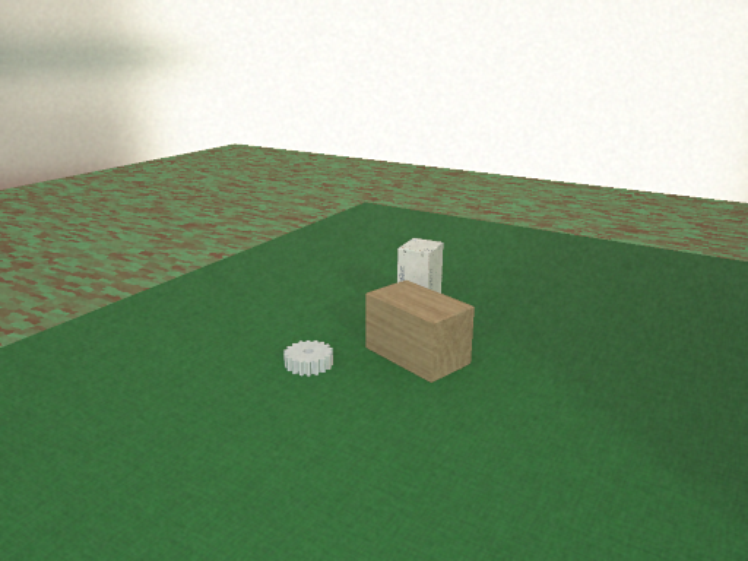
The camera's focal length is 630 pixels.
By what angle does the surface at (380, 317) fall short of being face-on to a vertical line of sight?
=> Around 90 degrees
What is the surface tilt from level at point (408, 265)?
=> Around 90 degrees
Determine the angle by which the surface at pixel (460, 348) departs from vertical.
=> Around 0 degrees
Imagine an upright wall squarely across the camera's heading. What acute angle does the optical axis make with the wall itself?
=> Around 69 degrees
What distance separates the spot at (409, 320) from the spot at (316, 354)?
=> Around 8.6 centimetres
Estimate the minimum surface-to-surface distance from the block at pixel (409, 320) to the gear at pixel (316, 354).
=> Around 3.6 centimetres
